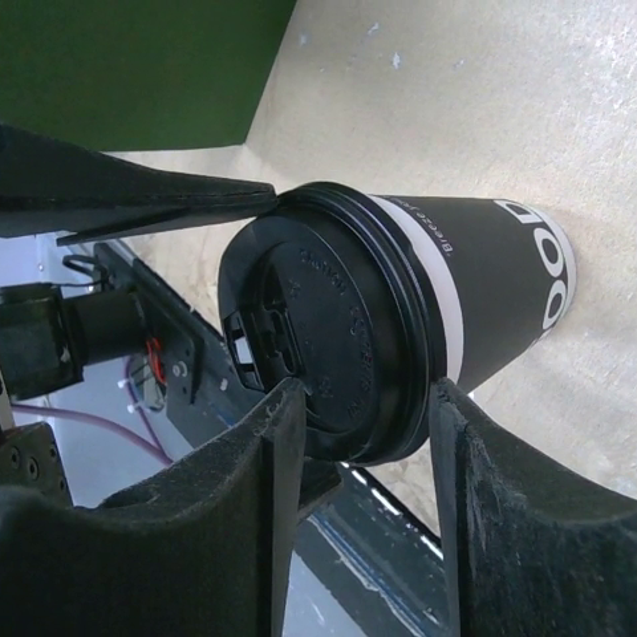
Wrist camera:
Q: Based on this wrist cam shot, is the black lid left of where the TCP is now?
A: Yes.
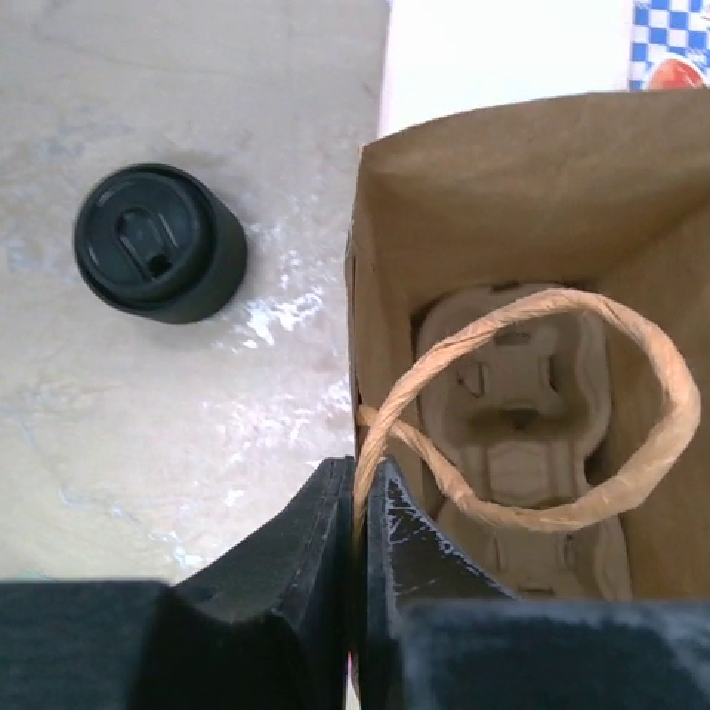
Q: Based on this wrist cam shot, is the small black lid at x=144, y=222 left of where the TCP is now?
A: Yes.
